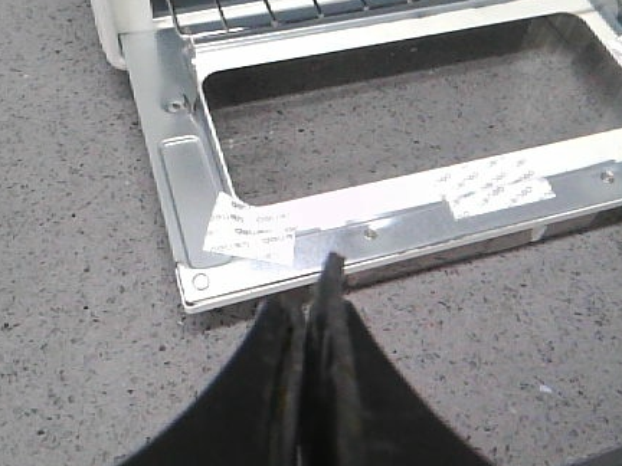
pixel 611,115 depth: 38.8 centimetres
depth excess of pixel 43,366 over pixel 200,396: 21.0 centimetres
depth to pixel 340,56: 41.9 centimetres
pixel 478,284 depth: 33.2 centimetres
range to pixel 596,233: 35.2 centimetres
